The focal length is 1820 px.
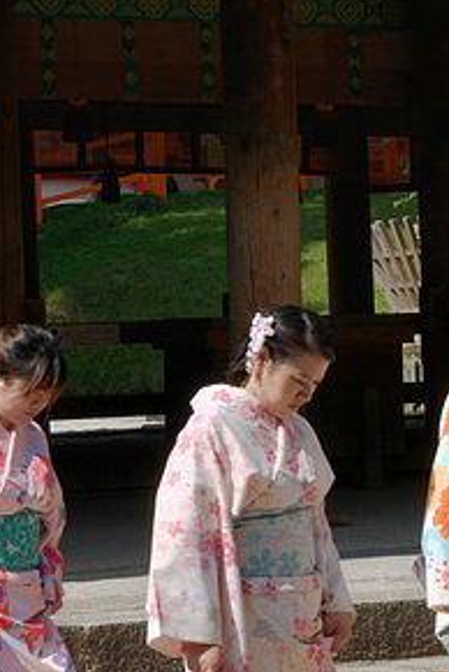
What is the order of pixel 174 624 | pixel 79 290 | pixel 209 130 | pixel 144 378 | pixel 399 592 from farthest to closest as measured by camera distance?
pixel 79 290 > pixel 144 378 > pixel 209 130 > pixel 399 592 > pixel 174 624

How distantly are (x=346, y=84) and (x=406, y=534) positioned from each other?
11.7 ft

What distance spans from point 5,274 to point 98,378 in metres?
8.19

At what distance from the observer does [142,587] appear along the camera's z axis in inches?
245

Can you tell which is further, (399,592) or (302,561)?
(399,592)

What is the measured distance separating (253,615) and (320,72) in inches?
251

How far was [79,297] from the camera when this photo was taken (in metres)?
20.8

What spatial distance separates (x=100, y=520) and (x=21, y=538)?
3.67 metres

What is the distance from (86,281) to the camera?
21.4 metres

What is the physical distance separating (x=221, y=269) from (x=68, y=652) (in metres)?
16.5

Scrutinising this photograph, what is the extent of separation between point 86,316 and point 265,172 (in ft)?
42.4

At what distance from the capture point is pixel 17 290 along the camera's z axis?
9270 millimetres

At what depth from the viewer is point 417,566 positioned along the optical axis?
447cm

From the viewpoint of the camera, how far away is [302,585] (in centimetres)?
430

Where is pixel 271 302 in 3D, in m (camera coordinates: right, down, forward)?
(0.19, -0.14, 7.38)

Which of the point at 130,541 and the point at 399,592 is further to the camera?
the point at 130,541

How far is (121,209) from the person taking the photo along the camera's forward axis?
83.9 feet

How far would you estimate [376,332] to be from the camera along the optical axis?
9.75 metres

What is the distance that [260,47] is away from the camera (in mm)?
7473

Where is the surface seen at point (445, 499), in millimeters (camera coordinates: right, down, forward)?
(533, 393, 4396)

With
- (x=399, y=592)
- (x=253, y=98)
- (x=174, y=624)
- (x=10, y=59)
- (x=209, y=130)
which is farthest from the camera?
(x=209, y=130)

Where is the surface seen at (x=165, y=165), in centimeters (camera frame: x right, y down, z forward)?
(-40, -115, 1226)

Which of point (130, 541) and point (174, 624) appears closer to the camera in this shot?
point (174, 624)
